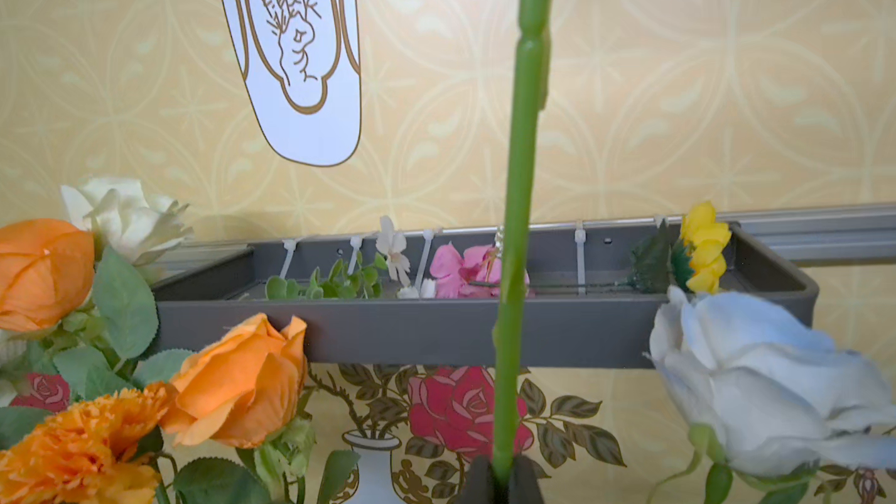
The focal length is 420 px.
**How do the pale blue-white rose at (x=791, y=399) and the orange-yellow tulip at (x=17, y=278) compare, which is closer to the camera?
a: the orange-yellow tulip b: the pale blue-white rose**
b

**Looking at the picture, what's the actual width of the pale blue-white rose at (x=791, y=399)? A rough figure will do.**
5 centimeters

